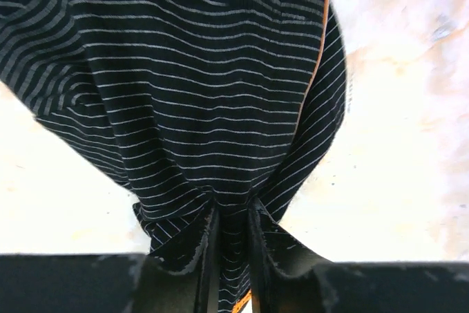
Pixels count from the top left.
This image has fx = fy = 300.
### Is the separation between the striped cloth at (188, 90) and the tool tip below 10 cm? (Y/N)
Y.

